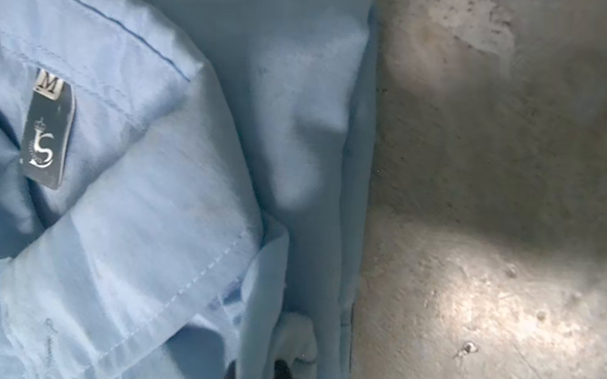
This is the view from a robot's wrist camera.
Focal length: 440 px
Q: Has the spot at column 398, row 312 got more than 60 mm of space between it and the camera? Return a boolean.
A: true
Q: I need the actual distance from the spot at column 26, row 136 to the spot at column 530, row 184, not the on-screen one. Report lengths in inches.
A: 5.9 in
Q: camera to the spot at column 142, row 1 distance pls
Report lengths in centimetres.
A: 10.7 cm
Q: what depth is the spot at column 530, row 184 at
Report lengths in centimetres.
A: 11.1 cm
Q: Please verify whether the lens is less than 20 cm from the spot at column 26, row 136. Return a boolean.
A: true
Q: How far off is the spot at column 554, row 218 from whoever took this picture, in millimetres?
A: 112 mm
